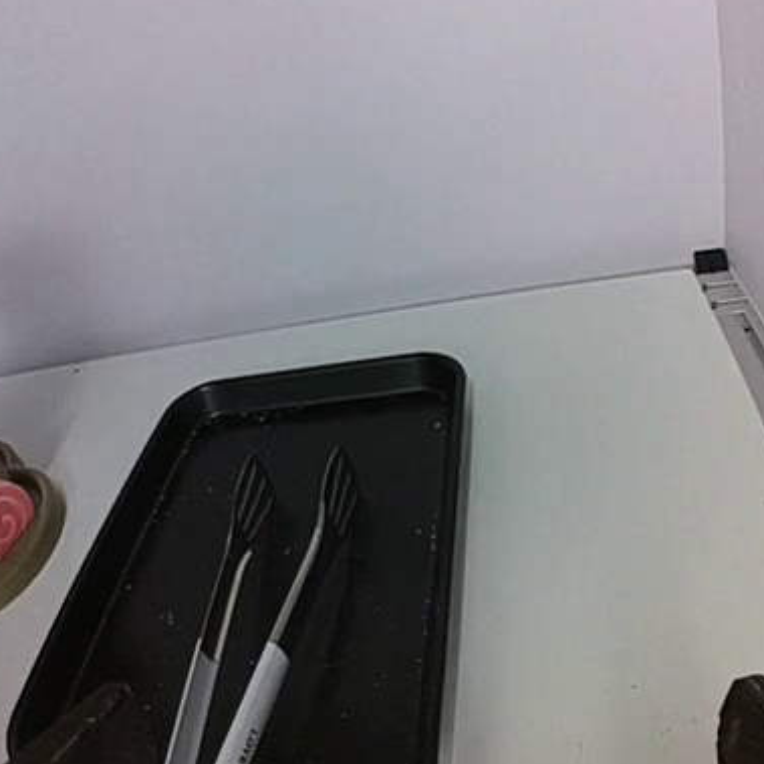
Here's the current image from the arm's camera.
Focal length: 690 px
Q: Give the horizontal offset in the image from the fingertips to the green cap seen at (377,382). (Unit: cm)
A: No green cap visible.
Q: How far forward must the end effector still travel before its fingertips draw even with the tray seen at (414,478) in cm?
A: 30.5
